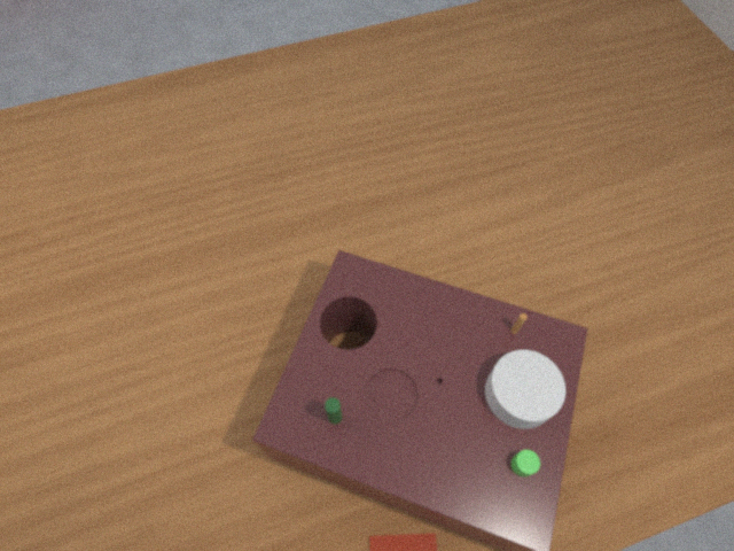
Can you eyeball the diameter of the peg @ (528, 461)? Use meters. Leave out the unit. 0.016
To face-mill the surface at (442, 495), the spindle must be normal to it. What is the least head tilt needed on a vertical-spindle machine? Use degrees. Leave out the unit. 0
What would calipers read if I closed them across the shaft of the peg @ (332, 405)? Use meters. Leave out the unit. 0.011
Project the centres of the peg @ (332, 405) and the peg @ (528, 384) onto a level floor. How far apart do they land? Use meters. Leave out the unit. 0.141
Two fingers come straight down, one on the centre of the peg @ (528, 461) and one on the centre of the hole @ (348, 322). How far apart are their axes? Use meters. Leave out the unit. 0.168
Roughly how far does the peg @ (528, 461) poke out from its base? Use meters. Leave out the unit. 0.015
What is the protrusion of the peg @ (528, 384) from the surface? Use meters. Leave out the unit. 0.025
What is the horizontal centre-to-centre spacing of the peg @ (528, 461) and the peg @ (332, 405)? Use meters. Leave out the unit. 0.139
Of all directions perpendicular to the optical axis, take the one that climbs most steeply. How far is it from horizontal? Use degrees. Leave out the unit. 29
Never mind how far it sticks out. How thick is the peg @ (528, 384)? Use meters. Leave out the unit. 0.052
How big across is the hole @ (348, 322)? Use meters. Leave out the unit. 0.047
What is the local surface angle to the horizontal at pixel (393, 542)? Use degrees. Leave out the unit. 0
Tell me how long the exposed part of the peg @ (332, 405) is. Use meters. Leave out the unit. 0.035
